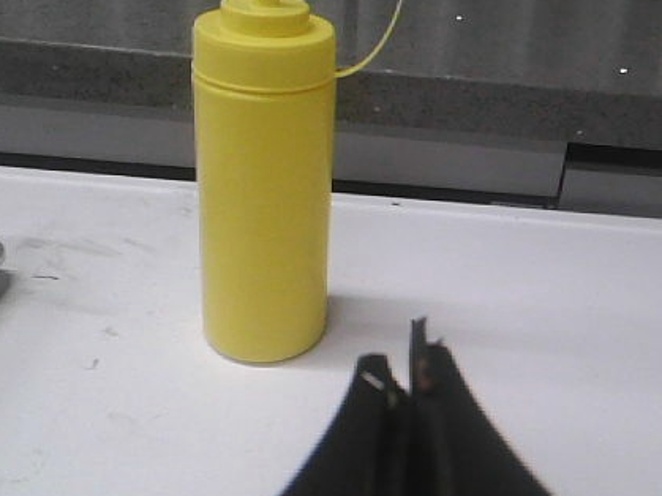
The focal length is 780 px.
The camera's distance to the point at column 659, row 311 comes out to 44.6 cm.
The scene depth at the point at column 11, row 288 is 44.4 cm.
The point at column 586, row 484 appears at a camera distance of 33.2 cm.
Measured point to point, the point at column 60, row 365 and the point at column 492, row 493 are 34.5 cm apart.
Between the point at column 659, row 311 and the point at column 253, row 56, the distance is 28.6 cm.
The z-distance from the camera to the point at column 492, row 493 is 7.6 cm.
